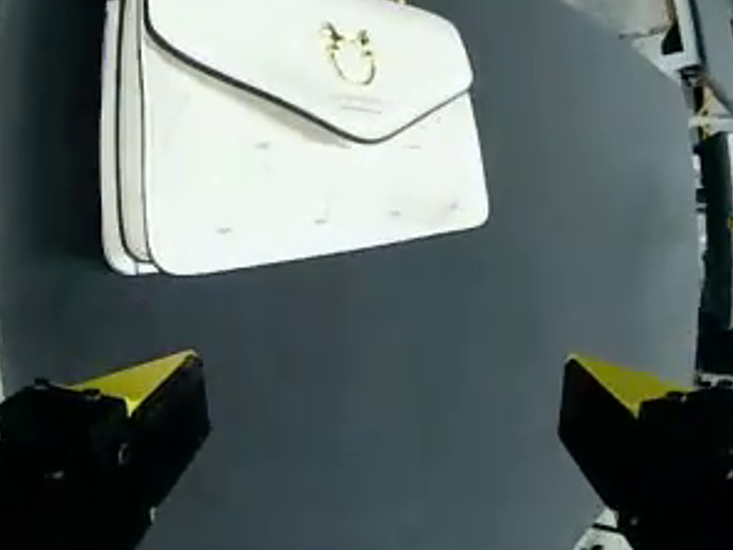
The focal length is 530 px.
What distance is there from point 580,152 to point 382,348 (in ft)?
1.159

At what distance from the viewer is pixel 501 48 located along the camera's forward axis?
425 mm

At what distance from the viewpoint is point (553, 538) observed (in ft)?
1.726

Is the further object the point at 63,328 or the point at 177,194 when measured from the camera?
the point at 63,328

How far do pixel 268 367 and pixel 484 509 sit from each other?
26.4 cm

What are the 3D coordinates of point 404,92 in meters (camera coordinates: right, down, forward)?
(0.018, -0.086, 0.237)

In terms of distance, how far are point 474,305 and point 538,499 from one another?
0.250m

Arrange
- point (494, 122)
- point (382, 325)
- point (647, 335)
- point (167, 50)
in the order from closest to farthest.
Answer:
1. point (167, 50)
2. point (382, 325)
3. point (494, 122)
4. point (647, 335)

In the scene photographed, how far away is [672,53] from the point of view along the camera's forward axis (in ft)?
4.997

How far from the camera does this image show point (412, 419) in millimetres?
353

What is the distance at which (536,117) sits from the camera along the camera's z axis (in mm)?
465

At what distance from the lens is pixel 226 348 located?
0.257 meters

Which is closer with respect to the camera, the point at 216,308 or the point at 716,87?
the point at 216,308

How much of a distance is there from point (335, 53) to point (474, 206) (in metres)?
0.119

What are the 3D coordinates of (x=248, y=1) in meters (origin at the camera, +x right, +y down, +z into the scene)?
(-0.048, -0.106, 0.183)

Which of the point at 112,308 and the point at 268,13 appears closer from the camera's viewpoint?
the point at 268,13

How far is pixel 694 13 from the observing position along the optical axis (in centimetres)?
134.4

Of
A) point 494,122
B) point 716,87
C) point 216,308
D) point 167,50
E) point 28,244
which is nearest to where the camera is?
point 167,50

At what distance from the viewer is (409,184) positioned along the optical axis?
0.816 feet

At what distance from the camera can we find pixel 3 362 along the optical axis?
0.185 m

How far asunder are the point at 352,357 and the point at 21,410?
0.817ft

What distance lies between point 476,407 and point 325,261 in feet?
0.626

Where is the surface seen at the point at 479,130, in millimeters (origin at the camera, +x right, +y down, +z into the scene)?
(90, -113, 398)
